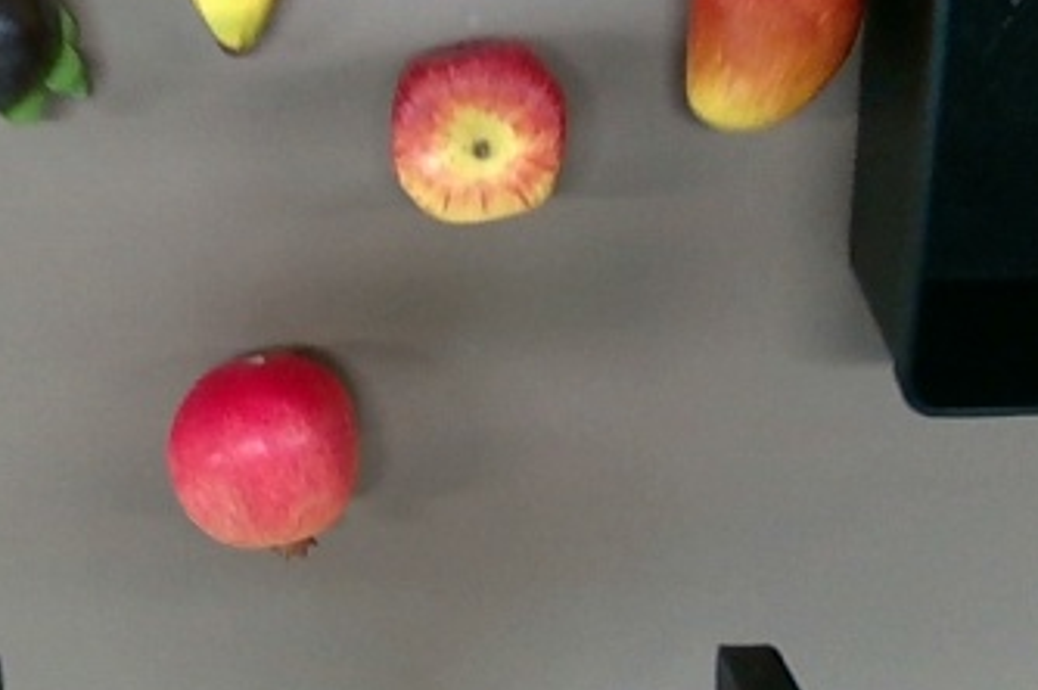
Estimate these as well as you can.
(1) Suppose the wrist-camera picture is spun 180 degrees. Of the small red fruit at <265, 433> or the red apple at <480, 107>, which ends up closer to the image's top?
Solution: the small red fruit
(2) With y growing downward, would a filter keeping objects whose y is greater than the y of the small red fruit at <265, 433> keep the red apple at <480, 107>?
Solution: no
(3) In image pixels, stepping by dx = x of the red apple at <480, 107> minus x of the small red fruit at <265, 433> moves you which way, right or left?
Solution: right
